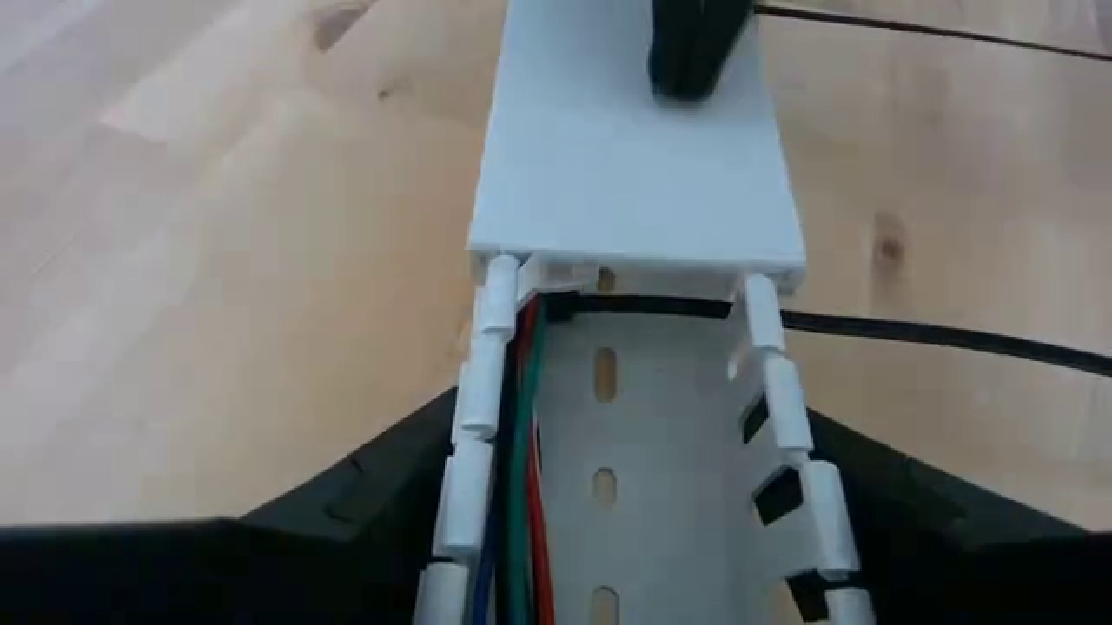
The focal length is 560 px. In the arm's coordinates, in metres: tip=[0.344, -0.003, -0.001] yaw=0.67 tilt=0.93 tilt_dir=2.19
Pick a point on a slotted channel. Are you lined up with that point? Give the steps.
Slotted channel: at (652, 436)
Going straight down, the gripper lands at: (610, 423)
Gap right in the picture ≈ 0.008 m
Gap up in the picture ≈ -0.003 m
Picture right, in the arm's axes = (cos(yaw), sin(yaw)) = (cos(0.67), sin(0.67)) = (0.784, 0.621)
Picture up, in the arm's axes = (-sin(yaw), cos(yaw)) = (-0.621, 0.784)
Move = gap right · picture right + gap up · picture up = 0.008 · (0.784, 0.621) + (-0.003) · (-0.621, 0.784) = (0.008, 0.003) m
New position = tip + move = (0.344, -0.003) + (0.008, 0.003) = (0.352, 0.000) m
Length of the move = √(0.008² + 0.003²) = 0.009 m
Lined up (within 0.02 m)? 0.009 < 0.02, so yes
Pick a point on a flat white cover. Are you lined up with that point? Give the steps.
Flat white cover: at (635, 165)
Going straight down, the gripper lands at: (610, 423)
Gap right in the picture ≈ 0.001 m
Gap up in the picture ≈ 0.031 m
Picture right, in the arm's axes = (cos(yaw), sin(yaw)) = (cos(0.67), sin(0.67)) = (0.784, 0.621)
Picture up, in the arm's axes = (-sin(yaw), cos(yaw)) = (-0.621, 0.784)
Move = gap right · picture right + gap up · picture up = 0.001 · (0.784, 0.621) + 0.031 · (-0.621, 0.784) = (-0.018, 0.025) m
New position = tip + move = (0.344, -0.003) + (-0.018, 0.025) = (0.326, 0.022) m
Length of the move = √((-0.018)² + 0.025²) = 0.031 m
Lined up (within 0.02 m)? 0.031 ≥ 0.02, so no
